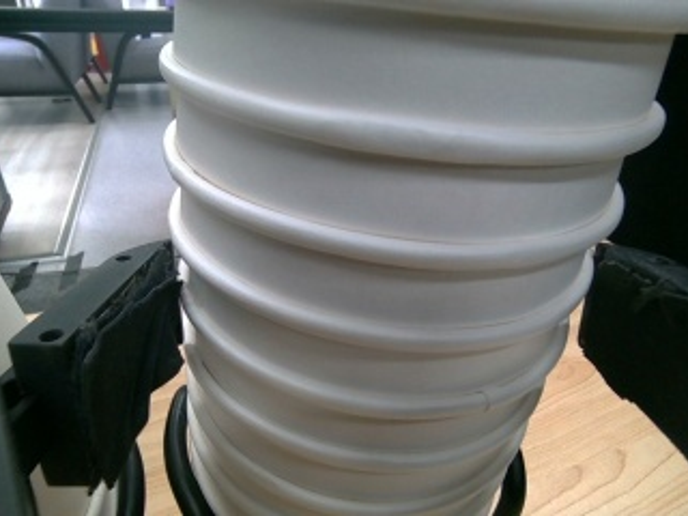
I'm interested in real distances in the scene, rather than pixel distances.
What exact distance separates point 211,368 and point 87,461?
0.073ft

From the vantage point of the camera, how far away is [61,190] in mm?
2010

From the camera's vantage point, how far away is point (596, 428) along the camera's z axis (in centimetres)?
30.3

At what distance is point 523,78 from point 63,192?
2332 millimetres

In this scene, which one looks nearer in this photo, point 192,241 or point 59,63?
point 192,241

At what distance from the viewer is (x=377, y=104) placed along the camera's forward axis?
0.156 ft

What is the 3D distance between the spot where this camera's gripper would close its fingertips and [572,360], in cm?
30.3

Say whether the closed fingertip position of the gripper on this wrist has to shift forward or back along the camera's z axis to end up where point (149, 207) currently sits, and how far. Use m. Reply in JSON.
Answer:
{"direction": "forward", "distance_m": 1.832}

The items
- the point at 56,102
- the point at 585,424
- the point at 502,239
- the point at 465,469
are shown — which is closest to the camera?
the point at 502,239

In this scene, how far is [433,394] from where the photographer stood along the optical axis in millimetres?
67

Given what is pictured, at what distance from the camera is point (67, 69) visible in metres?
2.79

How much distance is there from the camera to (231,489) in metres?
0.09

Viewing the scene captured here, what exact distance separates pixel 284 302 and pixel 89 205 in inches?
84.56

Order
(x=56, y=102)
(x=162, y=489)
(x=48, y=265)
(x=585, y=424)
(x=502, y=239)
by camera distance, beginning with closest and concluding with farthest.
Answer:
(x=502, y=239), (x=162, y=489), (x=585, y=424), (x=48, y=265), (x=56, y=102)

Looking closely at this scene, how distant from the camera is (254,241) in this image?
0.06 meters

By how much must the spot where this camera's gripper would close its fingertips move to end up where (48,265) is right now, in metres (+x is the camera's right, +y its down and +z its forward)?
(-1.007, 0.019, 1.425)

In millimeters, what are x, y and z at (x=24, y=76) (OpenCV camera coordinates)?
(-1828, -1041, 2589)

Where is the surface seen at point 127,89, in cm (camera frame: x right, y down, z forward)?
(-168.7, -131.8, 356.8)

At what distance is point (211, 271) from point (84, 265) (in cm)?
172.2

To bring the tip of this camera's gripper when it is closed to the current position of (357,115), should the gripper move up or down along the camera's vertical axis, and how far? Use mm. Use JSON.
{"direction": "up", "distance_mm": 21}

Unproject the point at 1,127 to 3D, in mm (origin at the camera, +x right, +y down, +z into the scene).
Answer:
(-2009, -762, 2647)

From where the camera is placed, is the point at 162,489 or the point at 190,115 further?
the point at 162,489

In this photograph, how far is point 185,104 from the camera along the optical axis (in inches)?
2.37

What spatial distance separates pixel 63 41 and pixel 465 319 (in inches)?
136.48

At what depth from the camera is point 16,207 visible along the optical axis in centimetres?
185.2

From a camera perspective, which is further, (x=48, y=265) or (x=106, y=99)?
(x=106, y=99)

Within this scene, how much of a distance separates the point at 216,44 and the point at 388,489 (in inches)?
2.80
